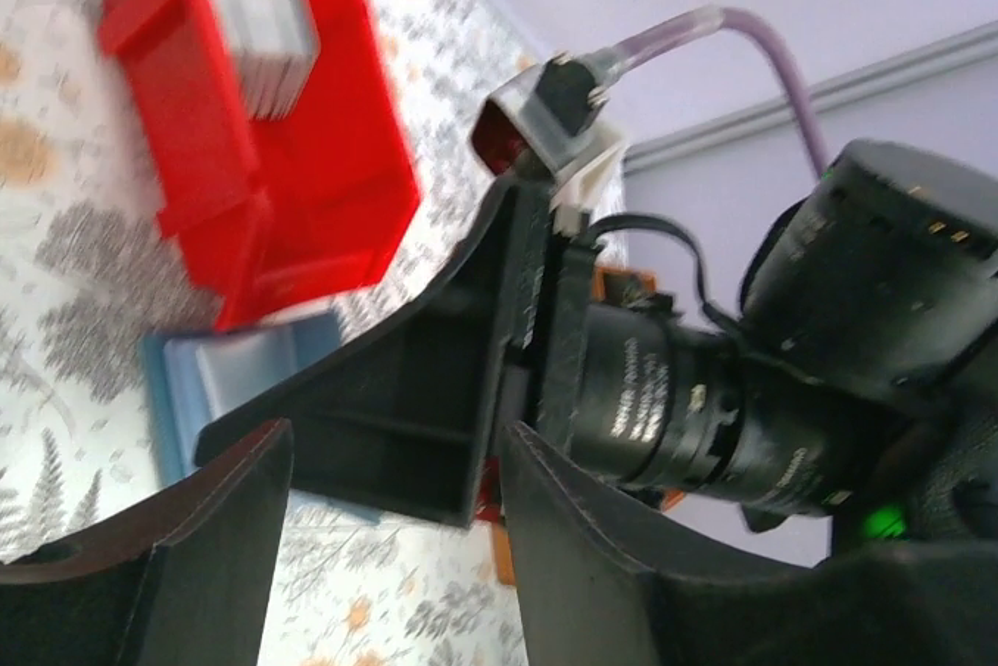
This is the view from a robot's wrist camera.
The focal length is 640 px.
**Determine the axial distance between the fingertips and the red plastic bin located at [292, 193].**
Still 238 mm.

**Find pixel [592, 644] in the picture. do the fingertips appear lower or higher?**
In the picture, the fingertips appear higher than pixel [592, 644].

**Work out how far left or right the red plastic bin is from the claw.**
That's 67 mm left.

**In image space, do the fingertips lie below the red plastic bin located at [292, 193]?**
Yes.

